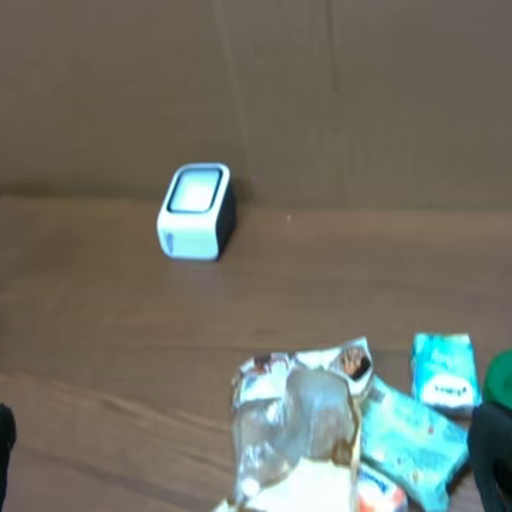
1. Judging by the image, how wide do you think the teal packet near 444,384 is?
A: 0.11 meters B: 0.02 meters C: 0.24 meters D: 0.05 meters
D
